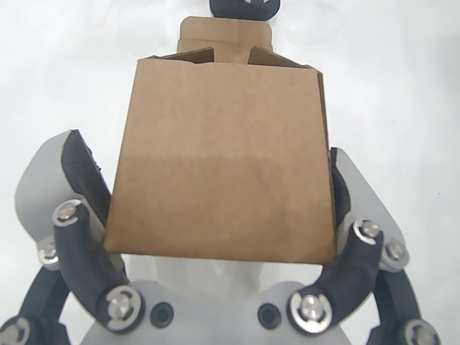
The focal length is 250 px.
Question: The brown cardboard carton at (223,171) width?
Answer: It's about 80 millimeters across.

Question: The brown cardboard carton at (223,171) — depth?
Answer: Depth: 94 millimeters.

